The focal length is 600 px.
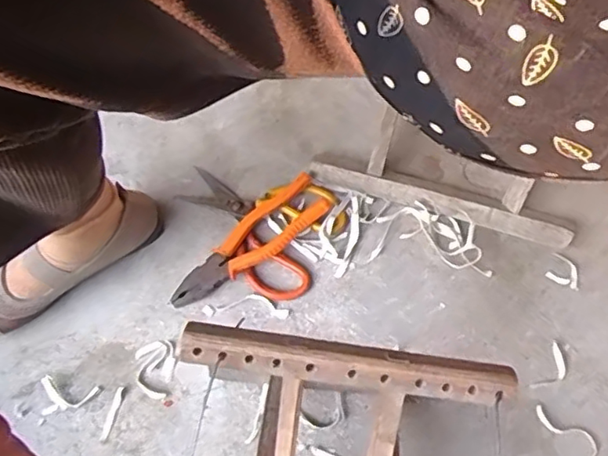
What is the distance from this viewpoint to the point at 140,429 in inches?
23.97

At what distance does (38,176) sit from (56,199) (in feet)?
0.180

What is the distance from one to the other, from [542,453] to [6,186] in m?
0.537

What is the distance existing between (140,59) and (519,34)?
0.192 m

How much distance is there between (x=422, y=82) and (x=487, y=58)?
4.0 cm

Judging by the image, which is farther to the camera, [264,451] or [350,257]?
[350,257]

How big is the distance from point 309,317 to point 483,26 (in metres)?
0.441

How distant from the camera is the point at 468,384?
17.16 inches

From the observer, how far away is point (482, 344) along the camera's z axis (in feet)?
2.044

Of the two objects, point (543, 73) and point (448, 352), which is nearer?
point (543, 73)

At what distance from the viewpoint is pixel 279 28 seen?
0.345 meters

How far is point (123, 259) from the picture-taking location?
659 millimetres

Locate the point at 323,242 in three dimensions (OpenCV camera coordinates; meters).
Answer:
(0.022, 0.016, 0.657)

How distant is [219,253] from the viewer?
2.119 ft

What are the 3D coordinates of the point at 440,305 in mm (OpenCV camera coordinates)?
(146, 83, 636)

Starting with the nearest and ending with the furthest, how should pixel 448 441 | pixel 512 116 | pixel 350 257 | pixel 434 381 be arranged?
pixel 512 116
pixel 434 381
pixel 448 441
pixel 350 257

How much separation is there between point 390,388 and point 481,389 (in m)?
0.066

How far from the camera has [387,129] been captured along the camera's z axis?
631mm

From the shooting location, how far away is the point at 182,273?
660 mm

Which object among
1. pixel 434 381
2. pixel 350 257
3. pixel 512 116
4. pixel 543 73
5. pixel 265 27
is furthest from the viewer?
pixel 350 257

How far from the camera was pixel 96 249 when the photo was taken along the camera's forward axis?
585mm

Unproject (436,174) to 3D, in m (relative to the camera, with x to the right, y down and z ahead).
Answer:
(0.156, -0.063, 0.699)

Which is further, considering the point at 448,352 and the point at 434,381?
the point at 448,352
